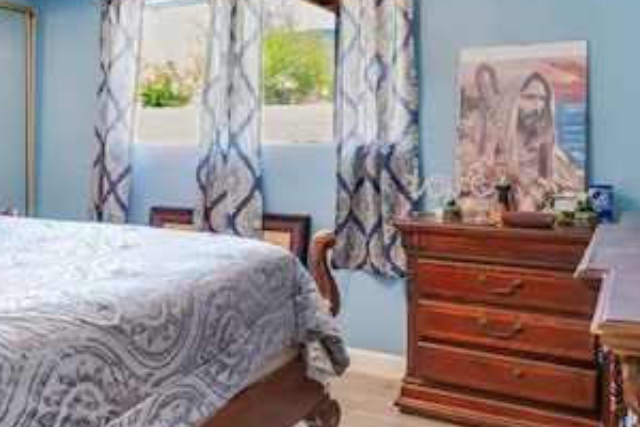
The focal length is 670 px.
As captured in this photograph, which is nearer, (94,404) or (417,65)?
(94,404)

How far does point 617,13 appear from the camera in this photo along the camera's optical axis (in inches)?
132

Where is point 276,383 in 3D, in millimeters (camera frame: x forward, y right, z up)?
(2255, -155, -546)

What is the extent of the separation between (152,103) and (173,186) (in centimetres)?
59

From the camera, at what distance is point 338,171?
384 centimetres

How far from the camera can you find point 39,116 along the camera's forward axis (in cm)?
474

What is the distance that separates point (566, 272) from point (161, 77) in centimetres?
267

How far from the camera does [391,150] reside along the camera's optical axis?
3.70 m

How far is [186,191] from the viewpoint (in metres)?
4.31

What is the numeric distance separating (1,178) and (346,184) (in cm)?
252

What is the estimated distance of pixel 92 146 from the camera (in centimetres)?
457

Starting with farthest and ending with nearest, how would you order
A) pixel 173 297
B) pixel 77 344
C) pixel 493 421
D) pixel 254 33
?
pixel 254 33 → pixel 493 421 → pixel 173 297 → pixel 77 344

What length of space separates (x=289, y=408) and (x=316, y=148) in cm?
195

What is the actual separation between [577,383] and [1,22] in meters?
4.10

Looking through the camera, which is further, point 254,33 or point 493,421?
point 254,33

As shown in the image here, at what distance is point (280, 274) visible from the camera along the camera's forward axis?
7.65 feet

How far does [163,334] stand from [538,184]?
2348 millimetres

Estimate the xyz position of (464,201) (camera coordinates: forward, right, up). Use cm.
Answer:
(363, 69, 7)

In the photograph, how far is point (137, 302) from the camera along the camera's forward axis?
1.64 meters

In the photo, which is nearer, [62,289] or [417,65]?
[62,289]

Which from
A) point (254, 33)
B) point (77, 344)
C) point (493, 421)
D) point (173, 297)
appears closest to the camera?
point (77, 344)

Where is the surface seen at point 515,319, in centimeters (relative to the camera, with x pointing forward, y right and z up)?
(323, 81, -45)

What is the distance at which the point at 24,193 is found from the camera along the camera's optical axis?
15.4 feet
